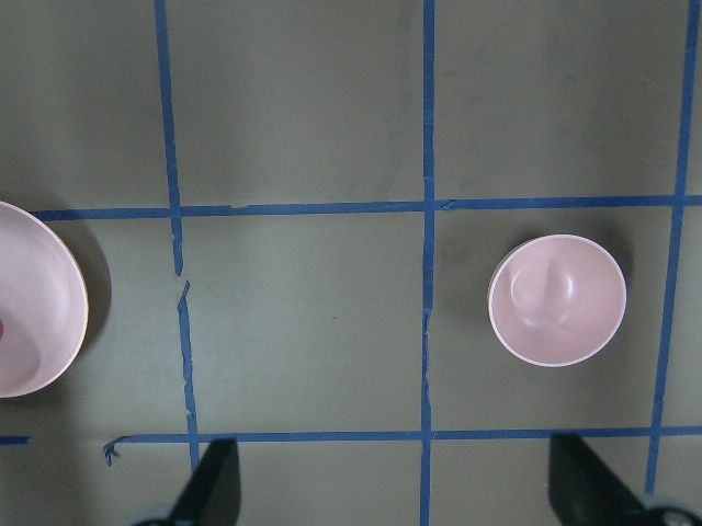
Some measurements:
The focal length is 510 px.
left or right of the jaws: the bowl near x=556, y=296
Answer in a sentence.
For the bowl near x=556, y=296, it's right.
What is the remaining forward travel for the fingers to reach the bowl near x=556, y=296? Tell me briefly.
Around 34.1 cm to go.
